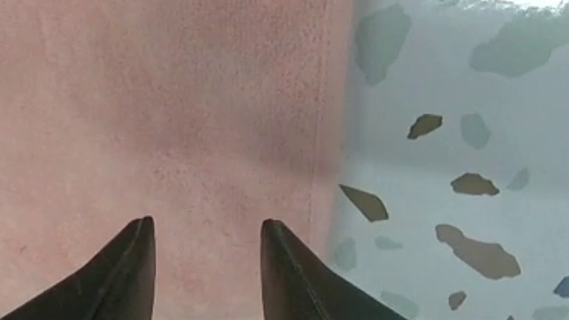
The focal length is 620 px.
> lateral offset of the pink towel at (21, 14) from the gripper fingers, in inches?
left: 2.1
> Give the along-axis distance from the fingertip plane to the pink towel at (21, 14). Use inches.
2.4
